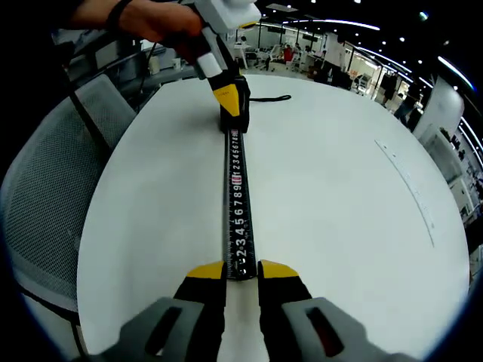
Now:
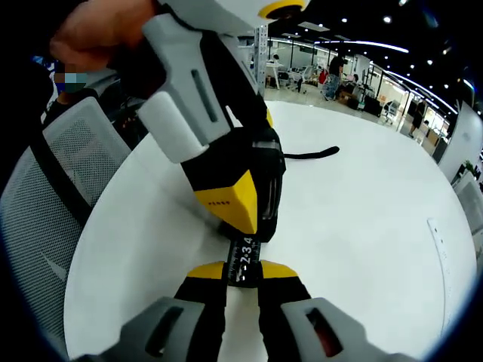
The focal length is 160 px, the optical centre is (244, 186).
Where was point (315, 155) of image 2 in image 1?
[277, 99]
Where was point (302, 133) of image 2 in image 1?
[265, 90]
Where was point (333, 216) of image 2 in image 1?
[288, 125]
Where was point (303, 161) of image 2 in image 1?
[268, 104]
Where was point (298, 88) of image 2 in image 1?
[266, 67]
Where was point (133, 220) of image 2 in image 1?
[156, 140]
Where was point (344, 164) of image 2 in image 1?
[297, 104]
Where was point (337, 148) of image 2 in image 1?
[292, 97]
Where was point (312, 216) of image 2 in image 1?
[274, 124]
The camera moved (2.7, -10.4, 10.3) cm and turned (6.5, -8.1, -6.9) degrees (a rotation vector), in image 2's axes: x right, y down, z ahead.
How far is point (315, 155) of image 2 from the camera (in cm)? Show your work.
Same point in image 1: (277, 99)
Lens distortion: too large to triangulate
Estimated depth ≈ 23.7 cm
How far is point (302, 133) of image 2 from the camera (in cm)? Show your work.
Same point in image 1: (265, 90)
Lens distortion: too large to triangulate
Estimated depth ≈ 29.7 cm
